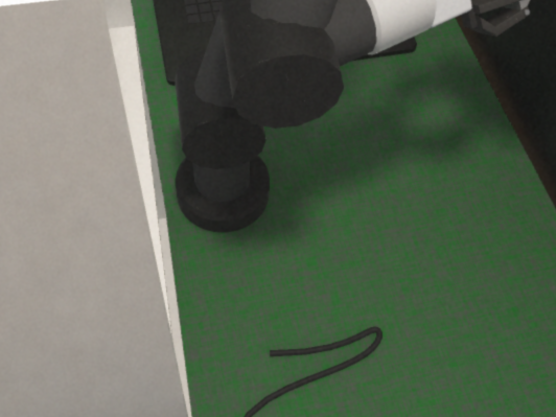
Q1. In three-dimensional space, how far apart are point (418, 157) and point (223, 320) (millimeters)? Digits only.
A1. 332

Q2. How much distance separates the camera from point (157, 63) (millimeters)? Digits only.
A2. 1075

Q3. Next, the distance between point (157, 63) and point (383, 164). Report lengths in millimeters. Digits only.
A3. 340

